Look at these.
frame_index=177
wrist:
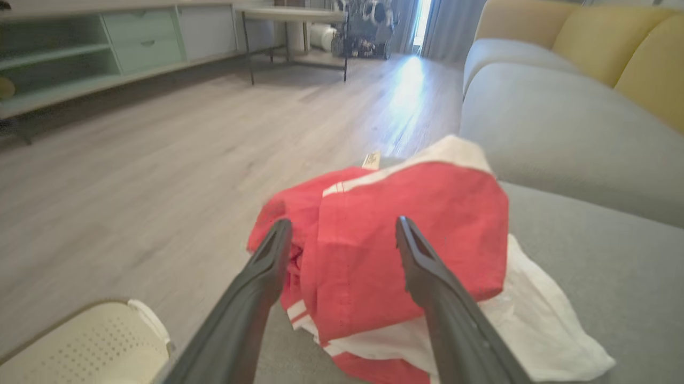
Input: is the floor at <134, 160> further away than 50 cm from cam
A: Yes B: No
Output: A: Yes
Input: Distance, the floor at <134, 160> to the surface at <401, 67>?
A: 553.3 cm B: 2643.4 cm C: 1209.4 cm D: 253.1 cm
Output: D: 253.1 cm
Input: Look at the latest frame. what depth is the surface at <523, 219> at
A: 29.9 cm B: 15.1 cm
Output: A: 29.9 cm
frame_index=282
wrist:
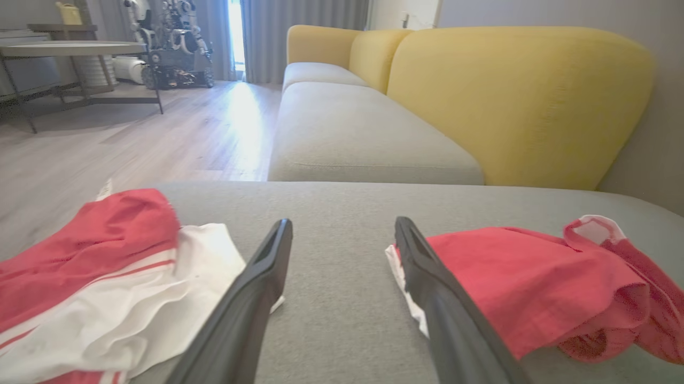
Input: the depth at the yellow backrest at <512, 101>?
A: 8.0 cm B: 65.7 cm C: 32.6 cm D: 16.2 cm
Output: B: 65.7 cm
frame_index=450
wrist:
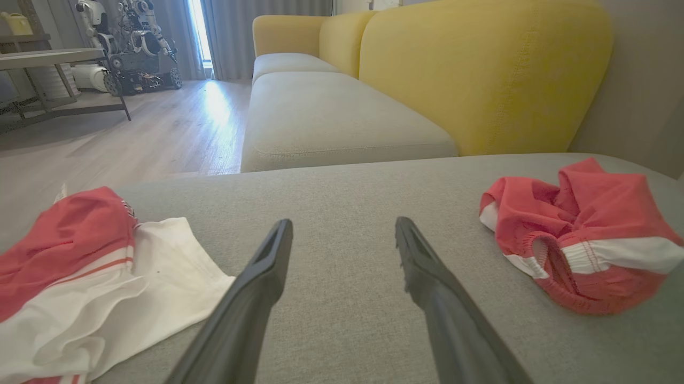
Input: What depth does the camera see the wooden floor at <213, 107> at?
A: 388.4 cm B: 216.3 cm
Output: B: 216.3 cm
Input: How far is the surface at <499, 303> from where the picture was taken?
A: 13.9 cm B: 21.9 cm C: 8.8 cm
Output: B: 21.9 cm
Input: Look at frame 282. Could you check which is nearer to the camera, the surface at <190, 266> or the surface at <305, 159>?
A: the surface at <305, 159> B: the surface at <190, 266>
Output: B: the surface at <190, 266>
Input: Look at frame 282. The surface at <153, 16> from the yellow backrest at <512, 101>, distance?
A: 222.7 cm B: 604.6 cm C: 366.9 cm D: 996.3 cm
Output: C: 366.9 cm
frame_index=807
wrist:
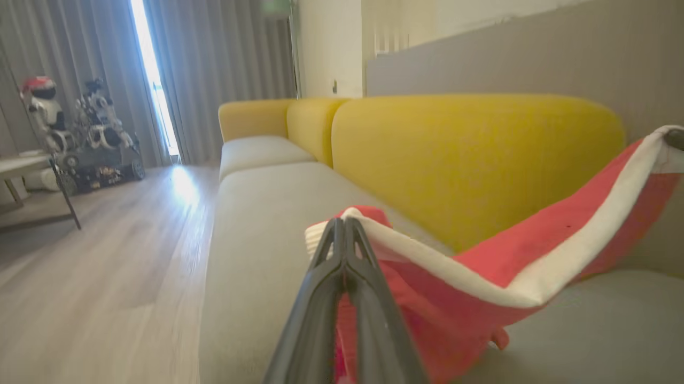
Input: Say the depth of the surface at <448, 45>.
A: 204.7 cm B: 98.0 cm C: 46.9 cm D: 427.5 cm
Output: B: 98.0 cm
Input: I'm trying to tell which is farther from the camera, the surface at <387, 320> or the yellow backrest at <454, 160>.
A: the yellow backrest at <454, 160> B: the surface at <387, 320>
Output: A: the yellow backrest at <454, 160>
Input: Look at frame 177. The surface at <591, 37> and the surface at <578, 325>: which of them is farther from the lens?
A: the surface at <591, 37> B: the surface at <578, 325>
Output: A: the surface at <591, 37>
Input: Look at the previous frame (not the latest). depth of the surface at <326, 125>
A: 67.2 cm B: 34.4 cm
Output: A: 67.2 cm
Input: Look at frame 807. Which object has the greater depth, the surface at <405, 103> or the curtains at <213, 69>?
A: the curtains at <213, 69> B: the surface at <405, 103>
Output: A: the curtains at <213, 69>
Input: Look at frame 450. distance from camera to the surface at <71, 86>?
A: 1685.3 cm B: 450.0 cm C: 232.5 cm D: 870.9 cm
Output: C: 232.5 cm
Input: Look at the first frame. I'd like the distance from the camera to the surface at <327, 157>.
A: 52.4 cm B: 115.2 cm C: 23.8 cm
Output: B: 115.2 cm
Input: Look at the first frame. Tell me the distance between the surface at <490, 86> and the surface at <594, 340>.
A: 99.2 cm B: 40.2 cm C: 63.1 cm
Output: A: 99.2 cm
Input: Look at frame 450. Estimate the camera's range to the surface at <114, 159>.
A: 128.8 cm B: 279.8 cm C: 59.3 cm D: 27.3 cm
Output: A: 128.8 cm
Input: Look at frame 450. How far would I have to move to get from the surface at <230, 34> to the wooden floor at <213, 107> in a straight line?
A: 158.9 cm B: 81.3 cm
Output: A: 158.9 cm
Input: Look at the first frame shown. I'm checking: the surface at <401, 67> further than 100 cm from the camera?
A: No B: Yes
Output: B: Yes
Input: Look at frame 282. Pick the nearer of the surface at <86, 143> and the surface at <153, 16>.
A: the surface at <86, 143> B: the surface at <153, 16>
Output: A: the surface at <86, 143>
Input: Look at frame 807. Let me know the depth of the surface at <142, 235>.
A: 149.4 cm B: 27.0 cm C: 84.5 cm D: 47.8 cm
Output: A: 149.4 cm
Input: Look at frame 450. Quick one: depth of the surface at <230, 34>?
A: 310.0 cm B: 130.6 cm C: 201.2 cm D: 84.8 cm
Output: A: 310.0 cm
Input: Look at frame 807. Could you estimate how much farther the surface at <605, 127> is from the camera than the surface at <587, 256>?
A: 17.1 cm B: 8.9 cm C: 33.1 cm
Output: C: 33.1 cm
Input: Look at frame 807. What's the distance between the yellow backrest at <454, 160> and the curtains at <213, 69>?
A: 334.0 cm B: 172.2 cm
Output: A: 334.0 cm
